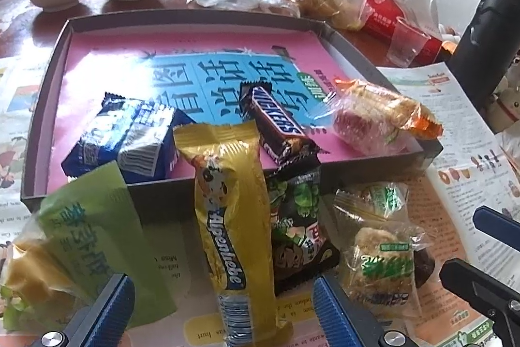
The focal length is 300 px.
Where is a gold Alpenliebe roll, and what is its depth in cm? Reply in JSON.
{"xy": [233, 217], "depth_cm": 12.2}
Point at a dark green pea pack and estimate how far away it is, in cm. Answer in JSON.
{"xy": [296, 227], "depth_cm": 14.3}
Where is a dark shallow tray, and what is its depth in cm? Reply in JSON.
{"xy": [59, 62], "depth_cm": 20.4}
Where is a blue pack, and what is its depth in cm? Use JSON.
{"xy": [126, 144], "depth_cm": 15.0}
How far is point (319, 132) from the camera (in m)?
0.22
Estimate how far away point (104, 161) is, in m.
0.15
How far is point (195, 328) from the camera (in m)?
0.14
